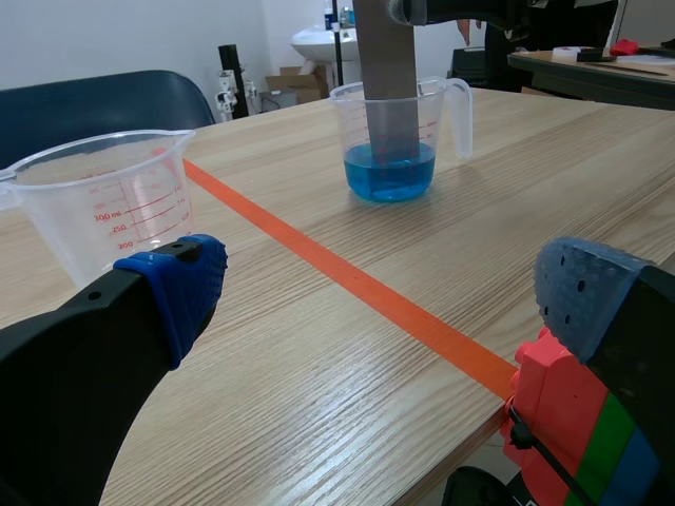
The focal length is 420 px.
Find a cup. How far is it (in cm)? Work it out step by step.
Location: (111, 195)
Edges: (38, 231), (184, 156)
Size in the image = √((184 − 38)² + (231 − 156)²) = 164 px
Actual size ≈ 8.4 cm
Distance from the camera = focal length × actual size / size in the image = 420 × 8.4 / 164 = 21.5 cm
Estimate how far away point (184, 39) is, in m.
1.947
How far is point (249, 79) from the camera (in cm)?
220.0
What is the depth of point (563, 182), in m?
0.363
